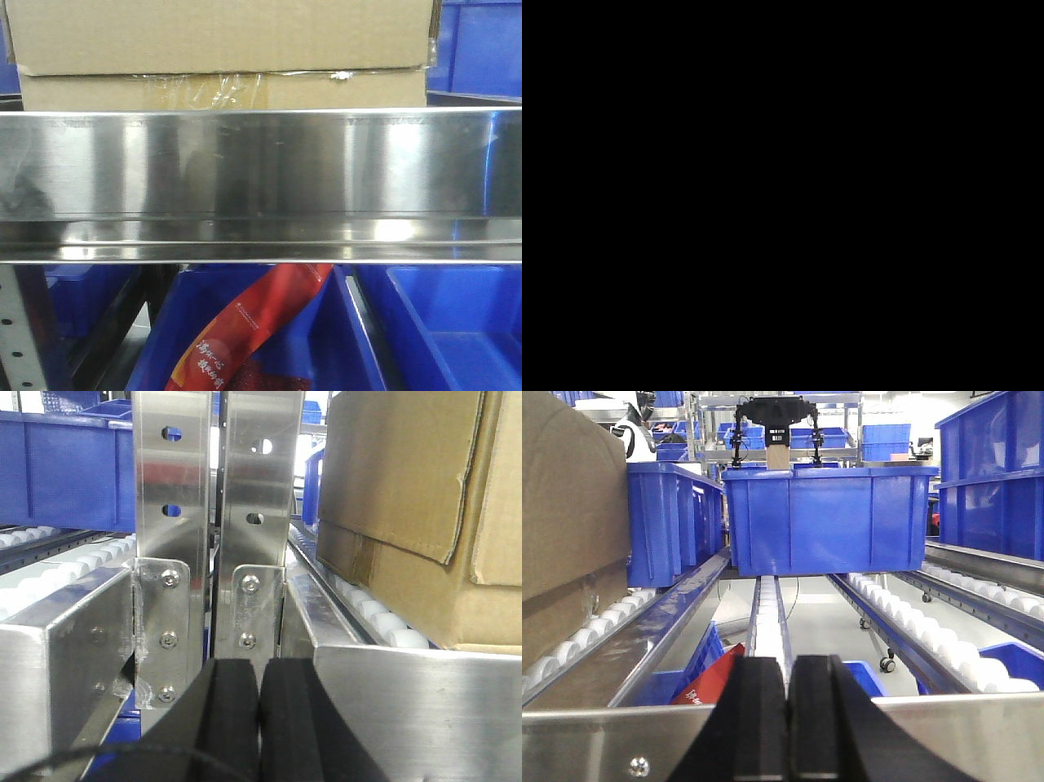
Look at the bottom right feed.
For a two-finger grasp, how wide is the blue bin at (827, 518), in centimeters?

about 17.4 cm

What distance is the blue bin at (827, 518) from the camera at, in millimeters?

about 661 mm

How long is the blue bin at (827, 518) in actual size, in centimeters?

about 33.0 cm

